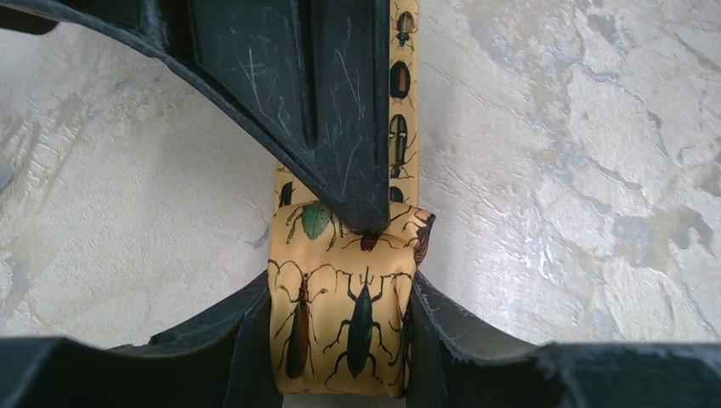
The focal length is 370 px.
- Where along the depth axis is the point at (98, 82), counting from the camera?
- The point at (98, 82) sits about 18.8 cm away.
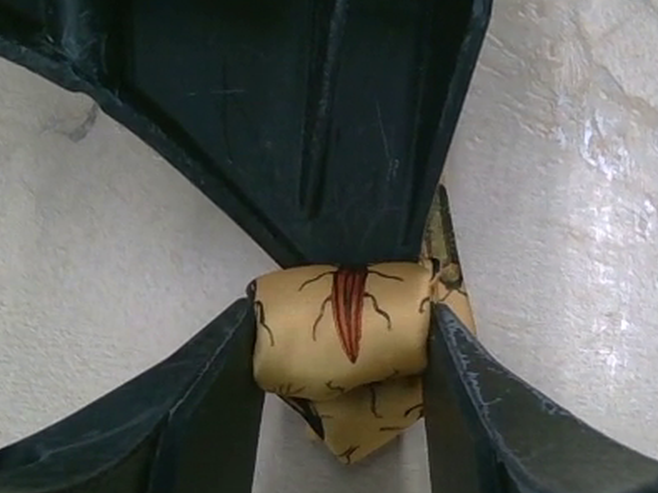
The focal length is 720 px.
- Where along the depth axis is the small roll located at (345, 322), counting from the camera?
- The small roll located at (345, 322) sits about 13.3 cm away.
